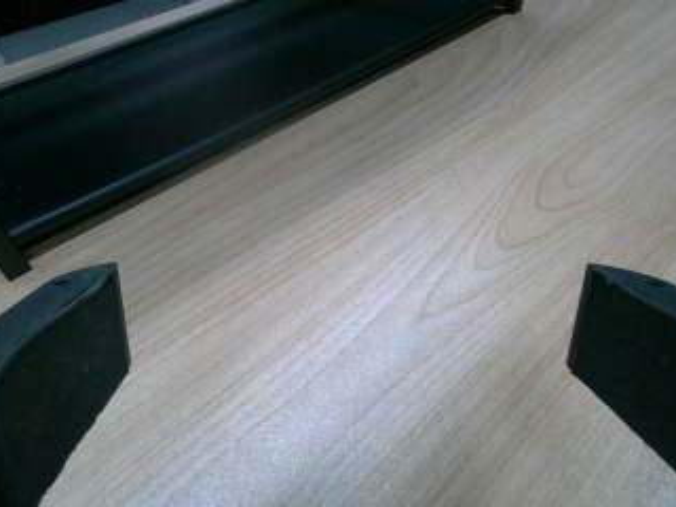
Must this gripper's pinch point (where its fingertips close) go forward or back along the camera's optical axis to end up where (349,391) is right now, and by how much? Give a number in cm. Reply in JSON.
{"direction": "forward", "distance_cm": 6.7}

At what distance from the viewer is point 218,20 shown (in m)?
0.509

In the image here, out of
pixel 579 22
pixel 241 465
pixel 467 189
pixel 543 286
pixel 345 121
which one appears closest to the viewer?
pixel 241 465

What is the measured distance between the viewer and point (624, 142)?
30.6 cm

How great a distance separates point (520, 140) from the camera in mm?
313

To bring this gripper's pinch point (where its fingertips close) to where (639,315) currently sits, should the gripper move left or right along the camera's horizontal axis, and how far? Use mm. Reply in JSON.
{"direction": "right", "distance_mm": 49}

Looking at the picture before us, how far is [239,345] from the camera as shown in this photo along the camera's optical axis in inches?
7.83

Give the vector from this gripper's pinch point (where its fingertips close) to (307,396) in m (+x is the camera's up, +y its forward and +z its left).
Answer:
(-0.048, 0.066, 0.012)

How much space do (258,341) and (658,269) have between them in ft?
0.609

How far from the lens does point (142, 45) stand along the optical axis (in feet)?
1.508

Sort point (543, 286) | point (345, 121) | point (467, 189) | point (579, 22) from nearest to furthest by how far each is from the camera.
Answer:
point (543, 286), point (467, 189), point (345, 121), point (579, 22)

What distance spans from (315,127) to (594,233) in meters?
0.193

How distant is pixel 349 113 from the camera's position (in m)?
0.354

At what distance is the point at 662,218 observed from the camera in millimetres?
249

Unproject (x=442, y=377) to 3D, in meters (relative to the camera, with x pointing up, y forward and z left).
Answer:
(-0.049, 0.185, -0.041)

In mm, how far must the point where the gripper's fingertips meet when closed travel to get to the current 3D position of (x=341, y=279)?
112

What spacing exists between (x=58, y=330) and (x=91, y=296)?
1.1 centimetres

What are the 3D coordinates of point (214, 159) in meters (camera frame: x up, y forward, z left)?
(0.065, 0.313, 0.086)

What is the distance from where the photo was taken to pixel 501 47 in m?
0.430

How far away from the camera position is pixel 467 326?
203 mm

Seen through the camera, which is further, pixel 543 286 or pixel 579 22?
pixel 579 22

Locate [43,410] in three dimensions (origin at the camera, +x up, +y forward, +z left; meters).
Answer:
(-0.024, 0.065, 0.044)

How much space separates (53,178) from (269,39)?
25.8 centimetres

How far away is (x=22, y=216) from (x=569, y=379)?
285 millimetres

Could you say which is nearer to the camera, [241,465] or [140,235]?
[241,465]

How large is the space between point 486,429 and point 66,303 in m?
0.147

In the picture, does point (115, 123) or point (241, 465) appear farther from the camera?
point (115, 123)
